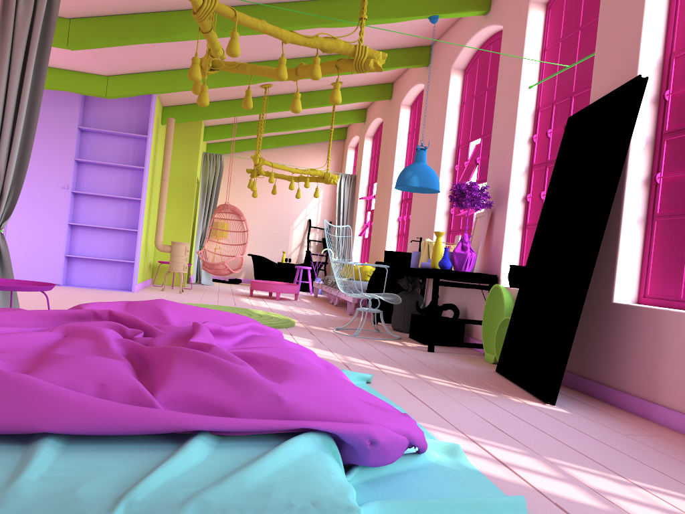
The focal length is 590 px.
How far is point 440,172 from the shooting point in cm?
796

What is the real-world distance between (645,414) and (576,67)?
317 centimetres

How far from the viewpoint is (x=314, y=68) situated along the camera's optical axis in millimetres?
4566

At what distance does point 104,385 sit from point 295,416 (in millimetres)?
576

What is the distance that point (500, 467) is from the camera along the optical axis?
2498 mm

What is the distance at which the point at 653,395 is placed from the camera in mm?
3742

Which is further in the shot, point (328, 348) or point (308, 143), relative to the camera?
point (308, 143)

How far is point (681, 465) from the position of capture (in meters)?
2.80

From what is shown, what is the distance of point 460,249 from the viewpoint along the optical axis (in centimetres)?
606

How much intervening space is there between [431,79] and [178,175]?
5060mm

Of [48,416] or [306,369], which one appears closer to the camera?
[48,416]

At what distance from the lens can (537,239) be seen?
4943 mm

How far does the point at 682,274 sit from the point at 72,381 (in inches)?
147

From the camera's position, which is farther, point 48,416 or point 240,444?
point 240,444

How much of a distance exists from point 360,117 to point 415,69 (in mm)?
3304

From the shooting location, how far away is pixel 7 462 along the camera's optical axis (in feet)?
4.77

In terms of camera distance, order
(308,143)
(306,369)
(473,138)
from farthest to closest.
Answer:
(308,143), (473,138), (306,369)

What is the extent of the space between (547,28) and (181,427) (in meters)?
5.70

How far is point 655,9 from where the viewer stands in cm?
422

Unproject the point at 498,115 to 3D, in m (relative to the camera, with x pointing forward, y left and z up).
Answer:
(6.35, -1.67, 1.59)

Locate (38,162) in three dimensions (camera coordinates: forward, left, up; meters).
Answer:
(8.52, 4.37, 1.45)

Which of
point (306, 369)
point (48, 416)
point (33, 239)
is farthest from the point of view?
point (33, 239)

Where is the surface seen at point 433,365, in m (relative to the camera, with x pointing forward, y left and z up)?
(5.02, -0.77, -0.86)
